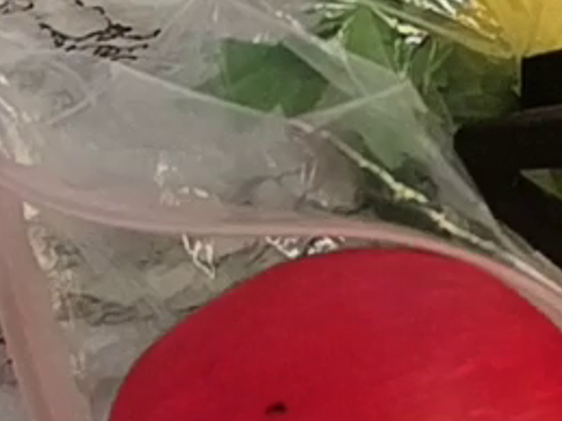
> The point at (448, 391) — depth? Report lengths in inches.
about 3.0 inches
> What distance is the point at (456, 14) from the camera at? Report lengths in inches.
about 7.0 inches
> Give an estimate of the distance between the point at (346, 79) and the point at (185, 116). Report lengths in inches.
about 1.5 inches
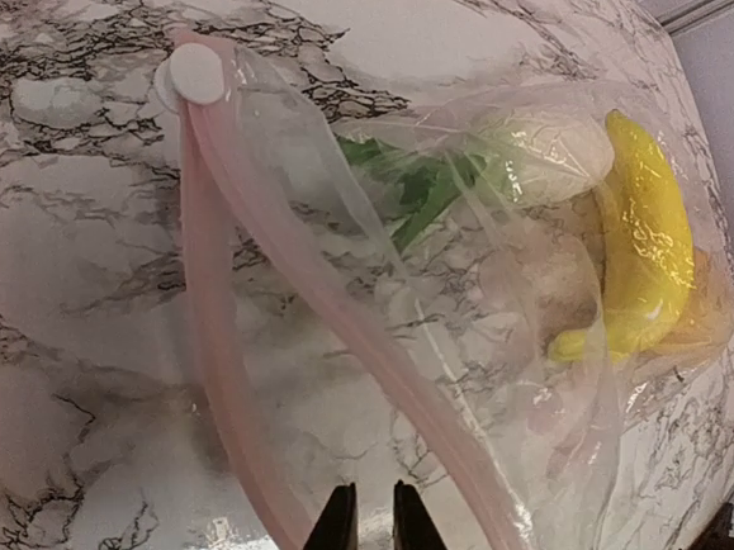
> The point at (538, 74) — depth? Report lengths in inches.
about 10.4 inches
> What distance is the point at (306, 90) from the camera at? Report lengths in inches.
about 6.9 inches
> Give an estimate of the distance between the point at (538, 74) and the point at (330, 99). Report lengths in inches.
about 6.8 inches
